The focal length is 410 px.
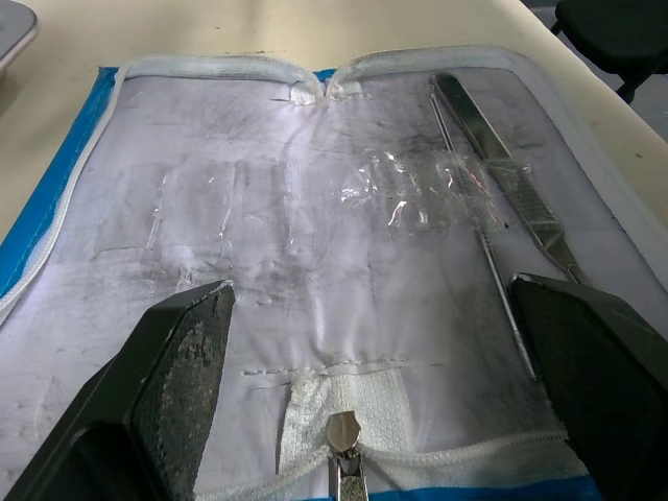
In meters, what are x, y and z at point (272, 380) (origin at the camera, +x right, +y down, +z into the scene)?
(-0.013, 0.028, 0.089)

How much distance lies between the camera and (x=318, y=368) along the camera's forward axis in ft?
0.298

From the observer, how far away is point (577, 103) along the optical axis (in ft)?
0.490

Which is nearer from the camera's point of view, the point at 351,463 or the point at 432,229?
the point at 351,463

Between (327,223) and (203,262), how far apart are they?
3.5 cm

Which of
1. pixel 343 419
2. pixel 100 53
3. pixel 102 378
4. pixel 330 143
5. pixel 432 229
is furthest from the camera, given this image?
pixel 100 53

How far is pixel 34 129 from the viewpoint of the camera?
0.497 feet

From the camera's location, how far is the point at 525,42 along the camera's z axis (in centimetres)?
18.4

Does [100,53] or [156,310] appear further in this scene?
[100,53]

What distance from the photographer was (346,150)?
0.436 feet

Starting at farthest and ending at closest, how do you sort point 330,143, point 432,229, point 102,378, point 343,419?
point 330,143
point 432,229
point 343,419
point 102,378

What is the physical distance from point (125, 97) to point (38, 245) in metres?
0.074

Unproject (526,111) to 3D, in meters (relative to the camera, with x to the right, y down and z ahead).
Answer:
(0.069, -0.050, 0.146)

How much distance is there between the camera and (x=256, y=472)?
0.255 feet

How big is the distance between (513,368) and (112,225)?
0.111 m

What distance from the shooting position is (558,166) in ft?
0.418

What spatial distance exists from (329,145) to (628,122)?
4.11 inches

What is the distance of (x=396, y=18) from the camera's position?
0.206 metres

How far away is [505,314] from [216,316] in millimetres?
67

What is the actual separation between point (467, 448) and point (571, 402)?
0.021 metres

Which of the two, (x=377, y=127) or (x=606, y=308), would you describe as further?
(x=377, y=127)

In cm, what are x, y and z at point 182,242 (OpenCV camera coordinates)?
(-4.1, -0.2, 11.1)

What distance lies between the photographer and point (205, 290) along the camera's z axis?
0.296 feet
